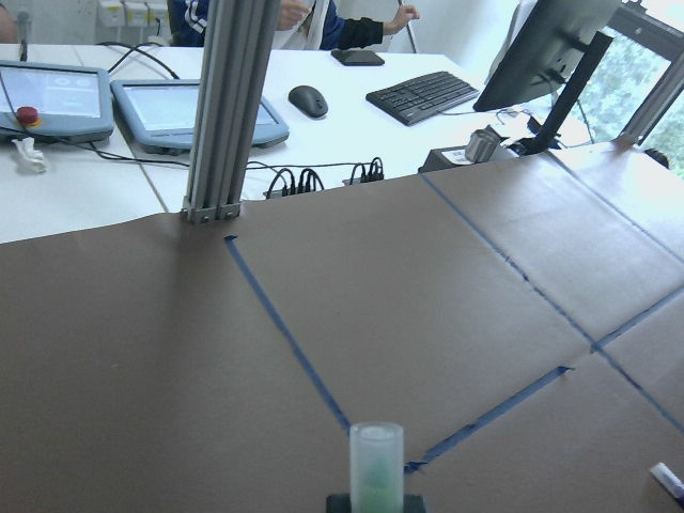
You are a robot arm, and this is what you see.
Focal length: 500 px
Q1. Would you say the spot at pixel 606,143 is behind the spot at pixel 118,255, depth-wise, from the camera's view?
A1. Yes.

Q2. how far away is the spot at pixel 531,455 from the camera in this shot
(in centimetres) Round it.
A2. Approx. 52 centimetres.

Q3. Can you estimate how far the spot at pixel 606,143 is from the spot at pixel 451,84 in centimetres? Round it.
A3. Approx. 47 centimetres.

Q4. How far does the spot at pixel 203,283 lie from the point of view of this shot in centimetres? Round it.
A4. Approx. 56 centimetres.

